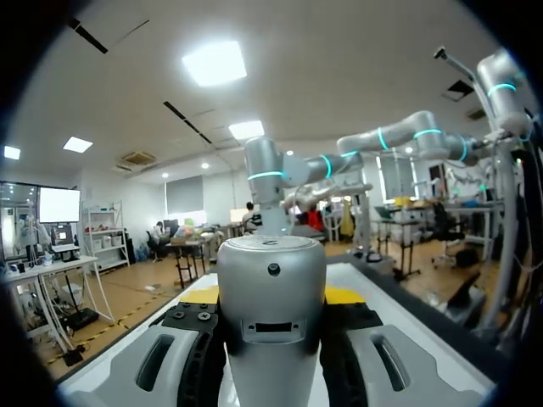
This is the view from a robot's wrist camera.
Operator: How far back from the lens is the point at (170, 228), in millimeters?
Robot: About 4509 mm.
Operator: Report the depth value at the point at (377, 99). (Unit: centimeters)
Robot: Around 220.8 cm.
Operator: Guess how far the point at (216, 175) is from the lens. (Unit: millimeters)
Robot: It's 4840 mm away.
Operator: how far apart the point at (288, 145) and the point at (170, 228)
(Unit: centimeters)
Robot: Approximately 394.6 cm.
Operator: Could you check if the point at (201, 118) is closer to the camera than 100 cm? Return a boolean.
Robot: false
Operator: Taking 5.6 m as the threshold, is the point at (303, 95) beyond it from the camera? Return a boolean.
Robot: false
